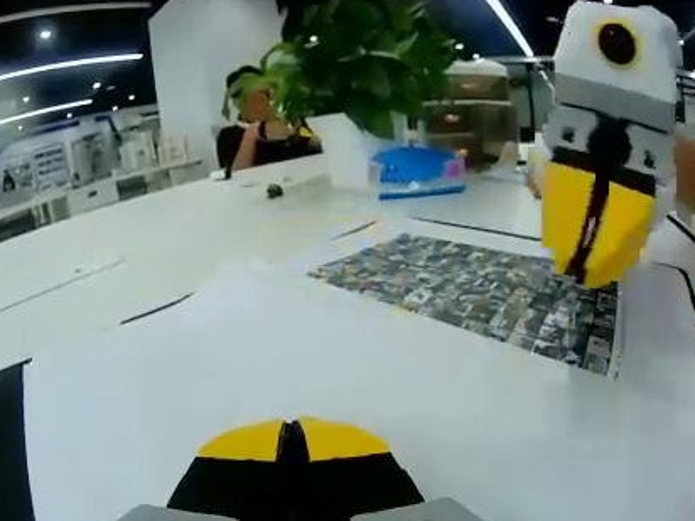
Question: Going by depth from the camera, is the surface at (429, 370) the nearer one relative to the surface at (263, 309)?
Answer: Yep.

Question: the depth at the surface at (118, 68)? Use a full sentence.
Answer: The z-distance from the camera to the surface at (118, 68) is 382.8 cm.

Question: Given the surface at (90, 176) and the surface at (10, 243), return the one farther from the camera. Use a full sentence.
Answer: Of the surface at (90, 176) and the surface at (10, 243), the one farther from the camera is the surface at (90, 176).

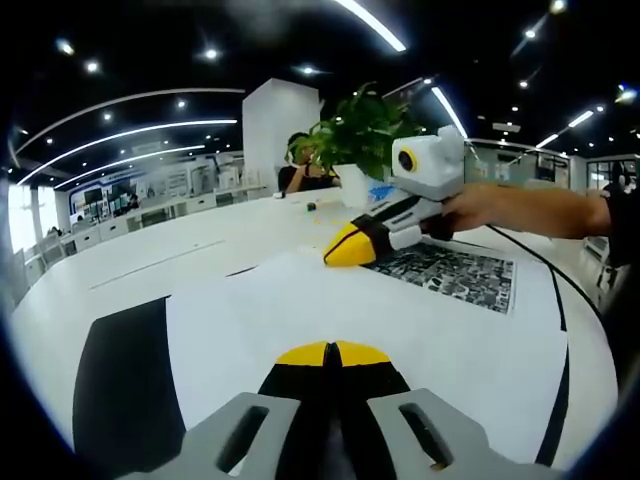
Question: Going by depth from the camera, is the surface at (268, 276) the nearer one relative to the surface at (236, 135)?
Answer: Yep.

Question: the depth at the surface at (228, 133)? Use a full sentence.
Answer: The z-distance from the camera to the surface at (228, 133) is 449.9 cm.

Question: Given the surface at (284, 286) and the surface at (306, 105), return the one farther from the camera. Use a full sentence.
Answer: Of the surface at (284, 286) and the surface at (306, 105), the one farther from the camera is the surface at (306, 105).

